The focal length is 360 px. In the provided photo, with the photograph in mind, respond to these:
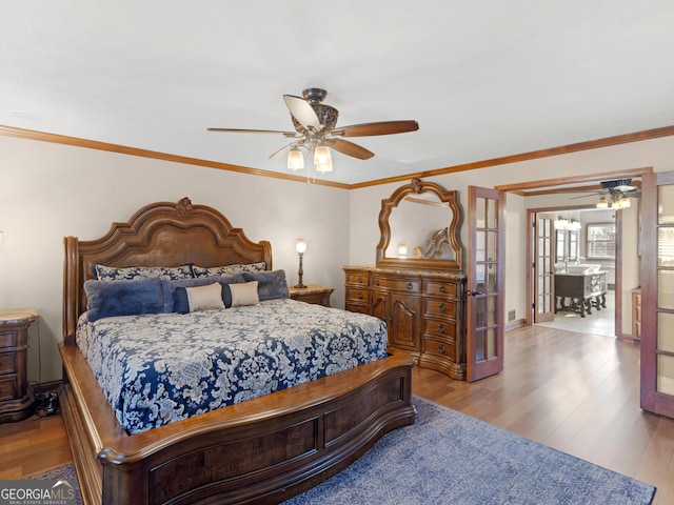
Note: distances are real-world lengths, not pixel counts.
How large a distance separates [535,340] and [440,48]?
196 inches

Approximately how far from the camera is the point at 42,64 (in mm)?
2066

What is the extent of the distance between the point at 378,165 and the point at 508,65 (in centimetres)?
249

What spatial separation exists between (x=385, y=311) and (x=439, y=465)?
2.44 m

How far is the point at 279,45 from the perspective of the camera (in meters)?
1.83

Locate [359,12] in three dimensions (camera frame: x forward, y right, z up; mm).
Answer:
(1567, 99, 1057)

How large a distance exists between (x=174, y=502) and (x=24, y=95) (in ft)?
9.20

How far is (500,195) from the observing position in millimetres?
4105

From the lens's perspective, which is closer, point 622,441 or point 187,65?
point 187,65

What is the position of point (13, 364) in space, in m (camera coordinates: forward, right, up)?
(2.86, -2.60, -0.90)

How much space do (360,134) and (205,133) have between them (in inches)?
65.5

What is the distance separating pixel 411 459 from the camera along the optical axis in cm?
240

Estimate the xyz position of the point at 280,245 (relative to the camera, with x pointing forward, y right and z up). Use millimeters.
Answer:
(5012, -791, 96)

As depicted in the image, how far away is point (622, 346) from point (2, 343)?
712 centimetres

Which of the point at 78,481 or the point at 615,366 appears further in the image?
the point at 615,366

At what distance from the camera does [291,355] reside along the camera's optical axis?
2.34 metres

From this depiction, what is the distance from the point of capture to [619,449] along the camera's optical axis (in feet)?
8.21

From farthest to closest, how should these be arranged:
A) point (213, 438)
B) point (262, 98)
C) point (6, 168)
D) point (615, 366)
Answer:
point (615, 366)
point (6, 168)
point (262, 98)
point (213, 438)

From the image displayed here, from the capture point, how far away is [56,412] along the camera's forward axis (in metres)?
3.00

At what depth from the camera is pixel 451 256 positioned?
4438mm

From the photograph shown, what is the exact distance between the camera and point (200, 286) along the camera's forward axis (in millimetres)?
3424

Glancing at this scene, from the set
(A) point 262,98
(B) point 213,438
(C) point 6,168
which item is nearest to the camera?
(B) point 213,438

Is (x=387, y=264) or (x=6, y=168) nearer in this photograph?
(x=6, y=168)
